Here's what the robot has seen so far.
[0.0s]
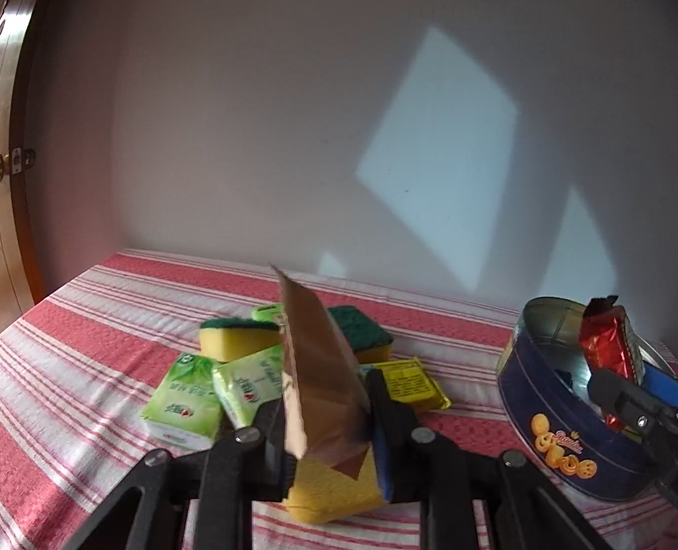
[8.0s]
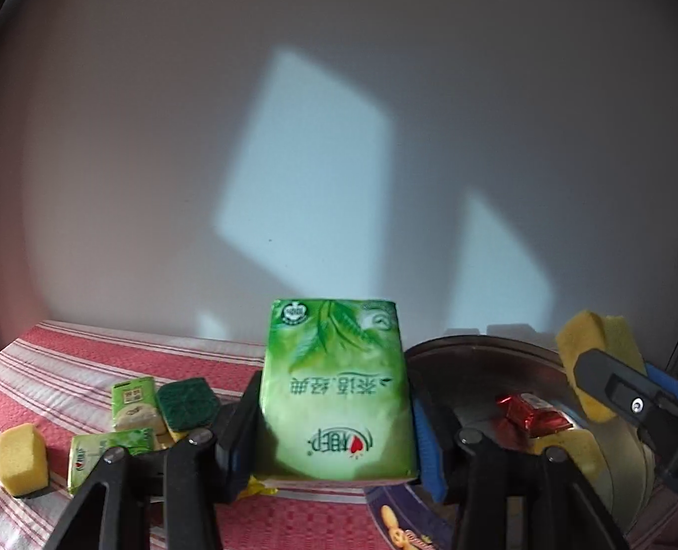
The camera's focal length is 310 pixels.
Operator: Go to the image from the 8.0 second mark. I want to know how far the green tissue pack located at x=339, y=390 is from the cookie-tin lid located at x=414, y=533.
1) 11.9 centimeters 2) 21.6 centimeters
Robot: 1)
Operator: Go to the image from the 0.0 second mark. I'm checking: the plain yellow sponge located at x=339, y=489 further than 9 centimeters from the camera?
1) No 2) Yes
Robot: 2)
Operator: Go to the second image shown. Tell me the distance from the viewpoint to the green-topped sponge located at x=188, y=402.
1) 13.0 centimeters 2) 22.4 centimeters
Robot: 2)
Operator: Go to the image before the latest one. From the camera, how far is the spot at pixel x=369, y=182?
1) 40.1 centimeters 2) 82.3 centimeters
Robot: 1)
